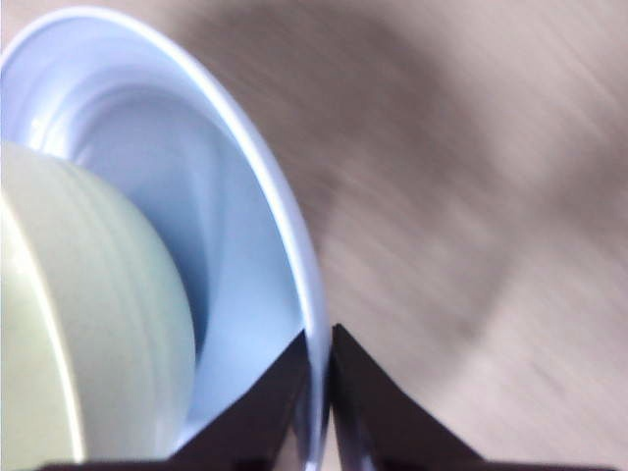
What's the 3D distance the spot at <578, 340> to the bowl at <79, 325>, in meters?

approximately 0.146 meters

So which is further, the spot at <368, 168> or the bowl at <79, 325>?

the spot at <368, 168>

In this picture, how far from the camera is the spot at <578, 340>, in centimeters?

approximately 14.5 centimeters

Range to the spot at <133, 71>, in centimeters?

approximately 14.8 centimeters

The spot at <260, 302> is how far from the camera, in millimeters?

approximately 150 millimeters

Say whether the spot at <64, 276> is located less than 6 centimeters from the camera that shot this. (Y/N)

N

